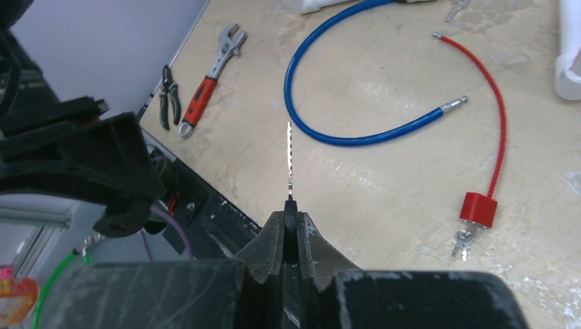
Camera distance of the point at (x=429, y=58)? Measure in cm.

40.8 cm.

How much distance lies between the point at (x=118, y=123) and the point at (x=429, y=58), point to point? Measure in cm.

38.7 cm.

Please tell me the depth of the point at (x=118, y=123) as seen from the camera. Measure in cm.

24.8 cm.

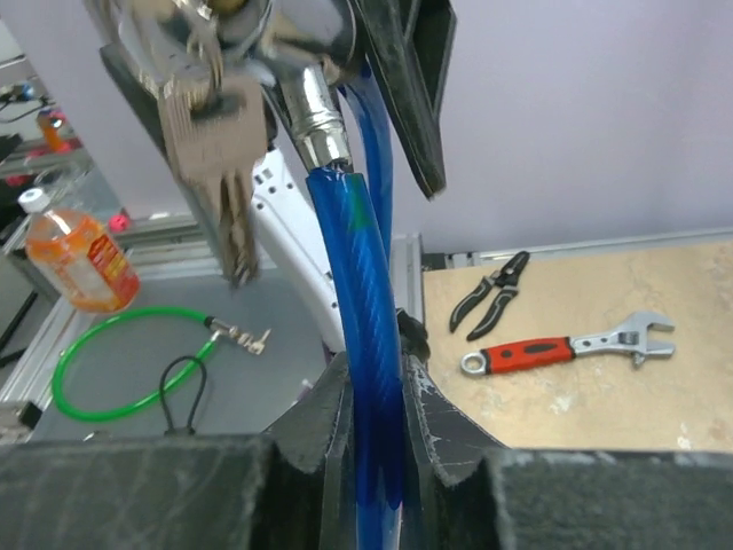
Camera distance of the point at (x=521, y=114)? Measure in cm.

62.8 cm.

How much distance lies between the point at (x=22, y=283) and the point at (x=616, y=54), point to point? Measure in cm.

256.8 cm.

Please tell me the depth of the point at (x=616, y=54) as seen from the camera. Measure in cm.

57.0 cm.

